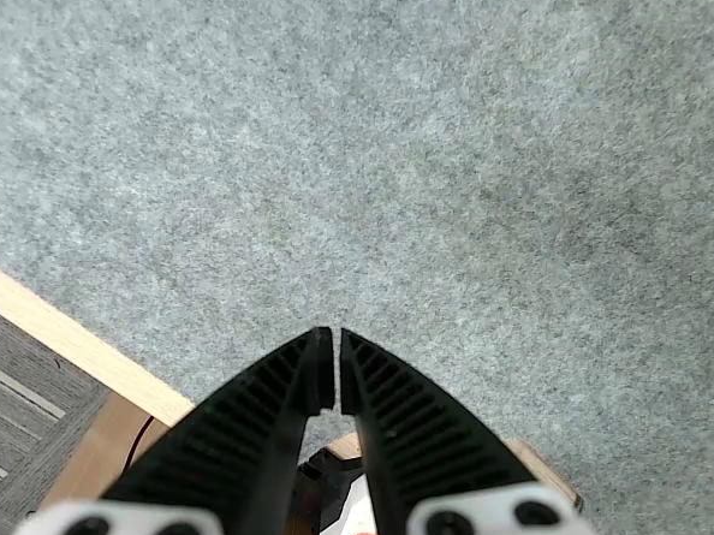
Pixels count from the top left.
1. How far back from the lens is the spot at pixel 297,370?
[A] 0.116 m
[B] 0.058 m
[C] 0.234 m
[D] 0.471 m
[A]
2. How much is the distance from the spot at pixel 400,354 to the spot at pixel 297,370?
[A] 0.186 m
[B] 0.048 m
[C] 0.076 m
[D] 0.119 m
[D]
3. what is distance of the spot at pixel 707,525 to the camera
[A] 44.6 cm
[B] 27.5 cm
[B]
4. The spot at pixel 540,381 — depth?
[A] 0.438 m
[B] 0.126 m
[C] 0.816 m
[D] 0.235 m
[D]
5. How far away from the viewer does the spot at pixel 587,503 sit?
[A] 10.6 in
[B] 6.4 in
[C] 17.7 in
[A]
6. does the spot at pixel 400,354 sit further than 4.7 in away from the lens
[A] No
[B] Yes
[B]
